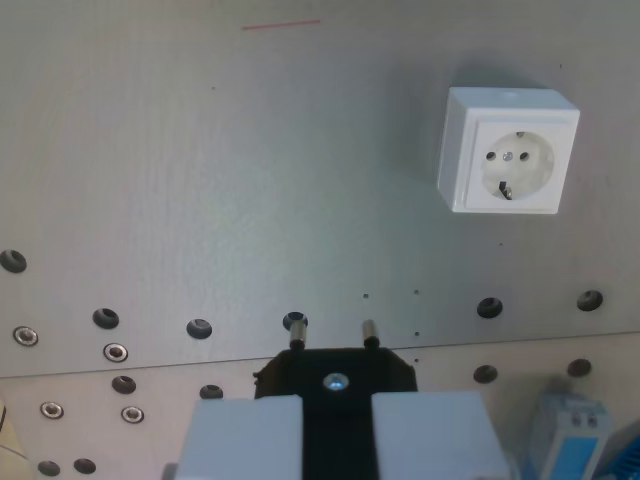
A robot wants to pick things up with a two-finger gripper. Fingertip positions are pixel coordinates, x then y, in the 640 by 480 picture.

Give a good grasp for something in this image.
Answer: [[425, 147], [577, 144]]

